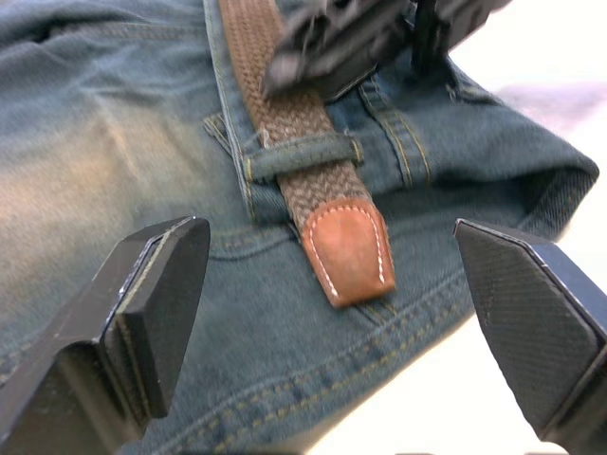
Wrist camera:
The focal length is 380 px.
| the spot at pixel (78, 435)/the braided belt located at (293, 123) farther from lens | braided belt located at (293, 123) |
